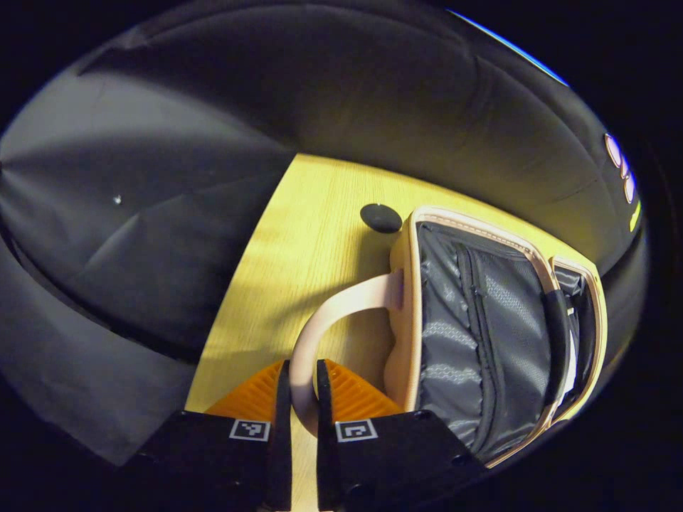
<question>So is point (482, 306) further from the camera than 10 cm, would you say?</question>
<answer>yes</answer>
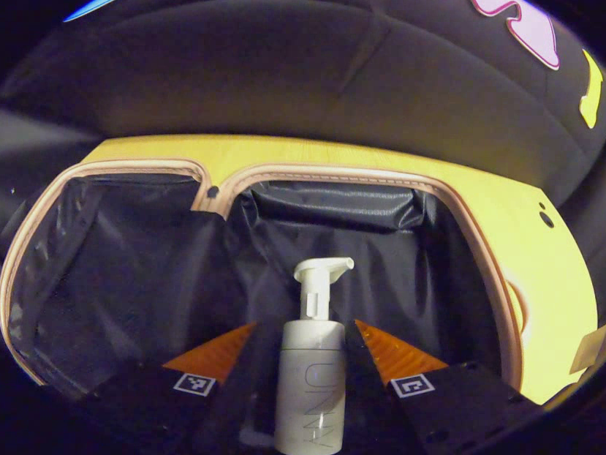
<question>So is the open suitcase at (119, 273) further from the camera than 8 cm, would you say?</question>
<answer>yes</answer>
